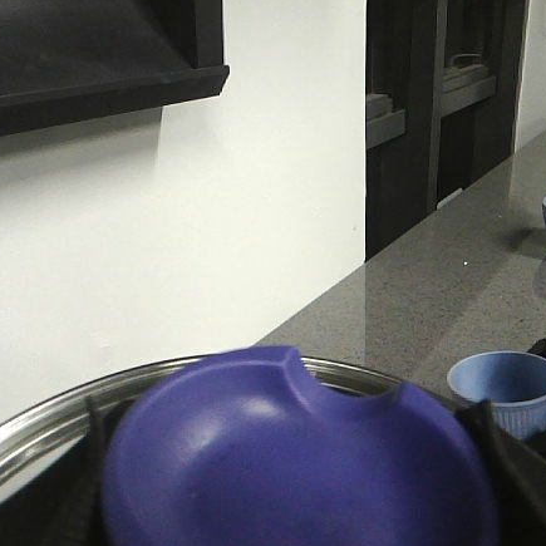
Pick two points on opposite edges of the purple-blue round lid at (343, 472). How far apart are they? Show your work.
Physical size ≈ 5.2 cm
Edges: (104, 472), (485, 472)
Size in pixels = 485 - 104 = 381 px
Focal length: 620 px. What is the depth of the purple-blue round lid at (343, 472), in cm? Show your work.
Depth = focal length · physical size / size in pixels = 620 · 5.2 / 381 = 8.5 cm
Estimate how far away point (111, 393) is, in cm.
25.6
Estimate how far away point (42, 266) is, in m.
0.467
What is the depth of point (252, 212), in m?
0.677
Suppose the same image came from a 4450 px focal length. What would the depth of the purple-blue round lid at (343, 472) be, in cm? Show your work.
Depth = focal length · physical size / size in pixels = 4450 · 5.2 / 381 = 60.7 cm
